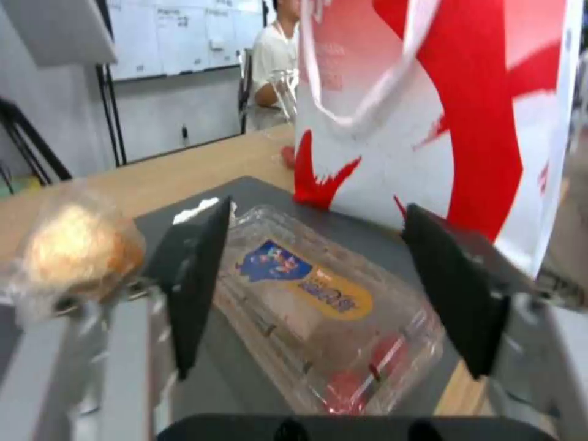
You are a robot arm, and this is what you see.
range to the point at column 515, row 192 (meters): 0.225
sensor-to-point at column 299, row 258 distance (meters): 0.294
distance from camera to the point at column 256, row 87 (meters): 1.931
